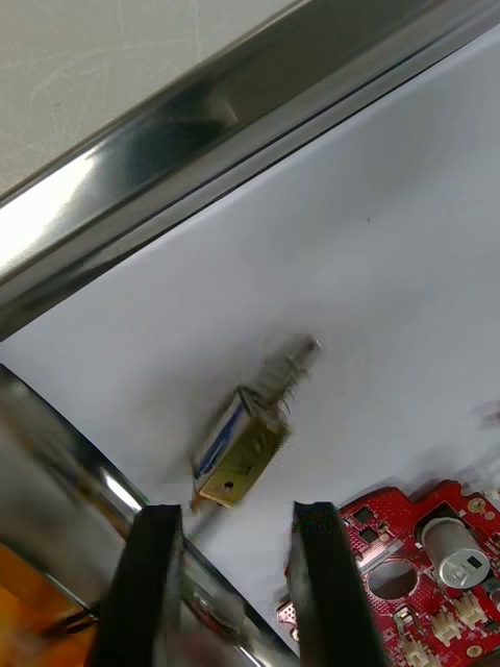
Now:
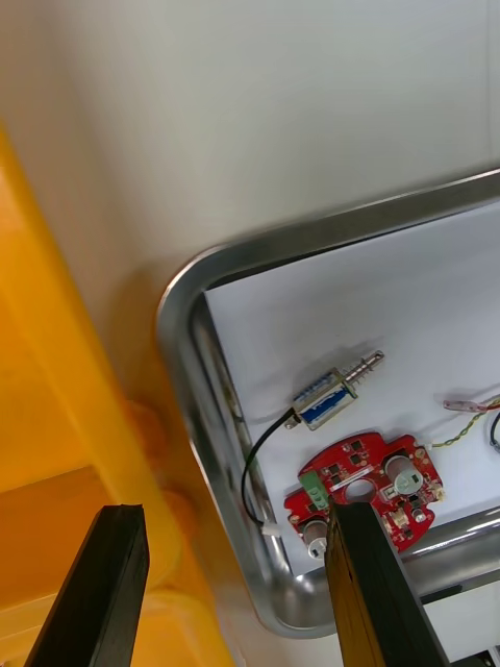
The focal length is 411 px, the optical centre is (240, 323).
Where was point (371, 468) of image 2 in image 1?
[399, 543]
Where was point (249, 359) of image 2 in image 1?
[130, 431]
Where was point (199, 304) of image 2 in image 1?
out of view
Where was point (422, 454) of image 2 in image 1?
[481, 506]
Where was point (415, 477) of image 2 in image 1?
[473, 561]
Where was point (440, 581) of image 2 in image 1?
out of view
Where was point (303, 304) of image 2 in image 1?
[185, 323]
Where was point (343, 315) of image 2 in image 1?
[264, 322]
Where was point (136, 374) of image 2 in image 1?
out of view
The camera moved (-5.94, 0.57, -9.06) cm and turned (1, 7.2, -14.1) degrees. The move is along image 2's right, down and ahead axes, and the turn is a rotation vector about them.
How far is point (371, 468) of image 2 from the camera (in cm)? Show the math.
In image 1: (399, 543)
Lens distortion: small
With the camera's turn undone = (399, 543) rotated by (-1, -7.2, 14.1) degrees = (287, 571)
Parallax in y = 571 − 468 = 103 px
Pixels from centre = 571 − 323 = 248 px
Depth = (focal length × move down − pixels from centre × move ahead) / parallax = (411 × 0.57 − 248 × (-9.06)) / 103 = (234.27 − (-2246.88)) / 103 = 2481.15 / 103 = 24.1 cm
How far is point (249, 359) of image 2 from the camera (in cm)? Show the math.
In image 1: (130, 431)
Lens distortion: small
With the camera's turn undone = (130, 431) rotated by (-1, -7.2, 14.1) degrees = (47, 406)
Parallax in x = 47 − 249 = -202 px
Pixels from centre = 47 − 240 = -193 px
Depth = (focal length × move right − pixels from centre × move ahead) / parallax = (411 × (-5.94) − (-193) × (-9.06)) / (-202) = (-2441.34 − 1748.58) / (-202) = -4189.92 / (-202) = 20.7 cm
